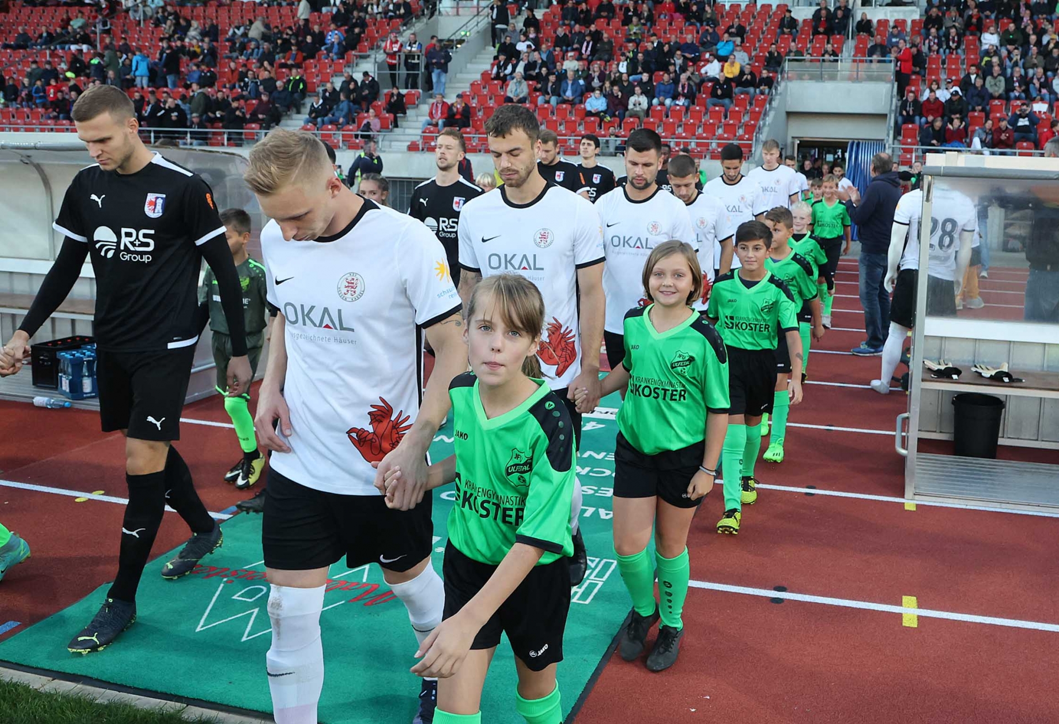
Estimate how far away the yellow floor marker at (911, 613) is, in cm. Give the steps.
Opposite edges: (910, 595), (910, 627)
Real span parallel to the image plane ~ 16.9 cm
Apparent span = 627 - 595 = 32 px
Focal length ~ 960 px
Depth = focal length * real span / apparent span = 960 * 16.9 / 32 = 507.0 cm
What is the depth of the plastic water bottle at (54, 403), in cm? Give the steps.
Opposite edges: (32, 401), (71, 405)
Real span parallel to the image plane ~ 37.7 cm
Apparent span = sqrt((71 - 32)**2 + (405 - 401)**2) = 39 px
Depth = focal length * real span / apparent span = 960 * 37.7 / 39 = 928.0 cm
